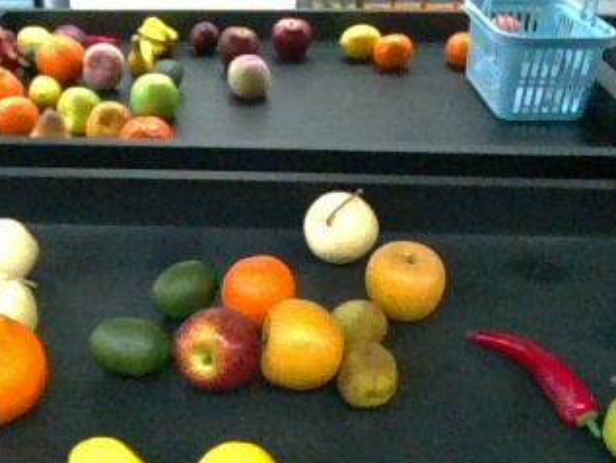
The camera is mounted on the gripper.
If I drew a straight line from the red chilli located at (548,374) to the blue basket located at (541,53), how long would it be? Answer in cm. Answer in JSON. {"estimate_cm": 75.7}
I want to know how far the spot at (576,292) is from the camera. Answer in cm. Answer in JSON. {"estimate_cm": 90.9}
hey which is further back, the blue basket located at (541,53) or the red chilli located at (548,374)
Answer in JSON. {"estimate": "blue basket"}
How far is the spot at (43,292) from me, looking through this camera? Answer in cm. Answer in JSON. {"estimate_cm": 85.5}
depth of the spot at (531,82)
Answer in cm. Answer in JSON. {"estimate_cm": 138.0}
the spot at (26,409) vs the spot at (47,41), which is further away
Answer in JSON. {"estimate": "spot at (47,41)"}
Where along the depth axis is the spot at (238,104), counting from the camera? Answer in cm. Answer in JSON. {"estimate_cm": 143.3}
